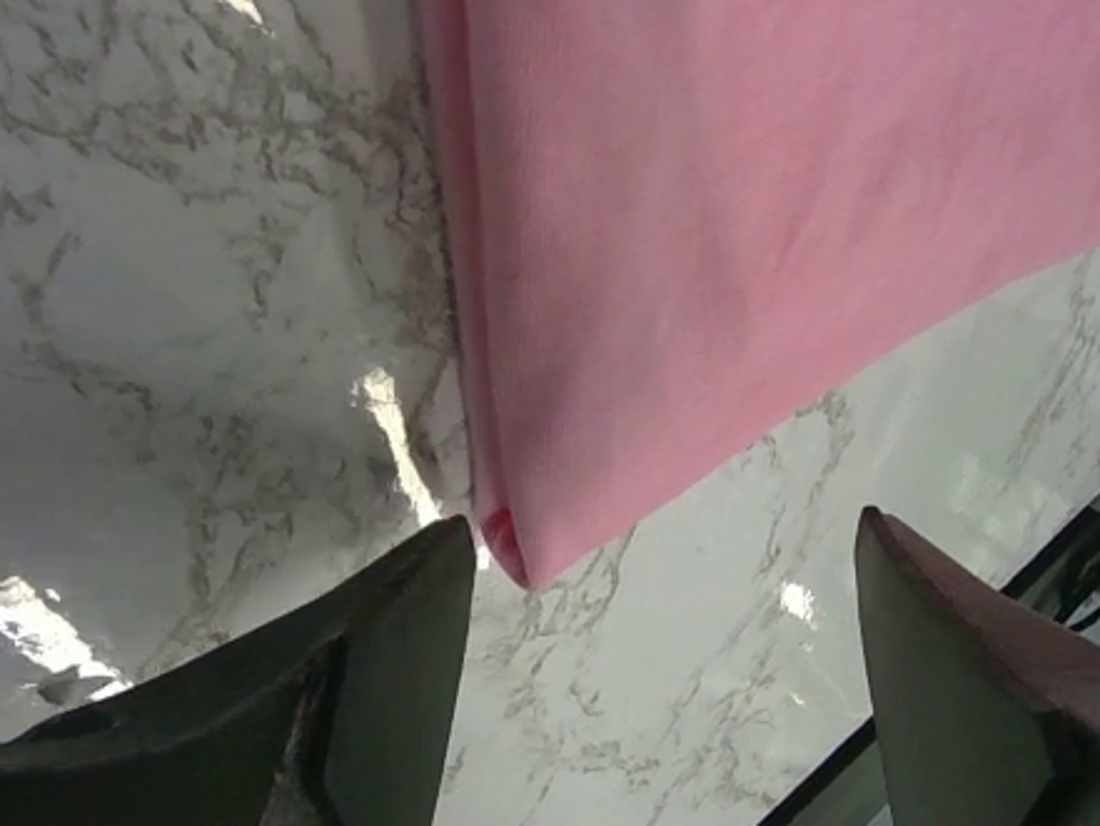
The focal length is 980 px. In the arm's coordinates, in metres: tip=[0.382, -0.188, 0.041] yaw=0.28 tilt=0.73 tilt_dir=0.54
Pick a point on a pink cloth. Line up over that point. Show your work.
Pink cloth: at (794, 76)
Going straight down, the gripper lands at: (589, 474)
Gap right in the image: about 0.044 m
Gap up in the image: about 0.054 m
Image right, in the arm's axes = (cos(yaw), sin(yaw)) = (cos(0.28), sin(0.28)) = (0.961, 0.276)
Image up, in the arm's axes = (-sin(yaw), cos(yaw)) = (-0.276, 0.961)
Move = gap right * image right + gap up * image up = 0.044 * (0.961, 0.276) + 0.054 * (-0.276, 0.961) = (0.027, 0.064) m
Goal = tip + move = (0.382, -0.188) + (0.027, 0.064) = (0.409, -0.124) m
Distance to move = sqrt(0.027^2 + 0.064^2) = 0.069 m
Already lined up (within 0.02 m)? 0.069 >= 0.02, so no
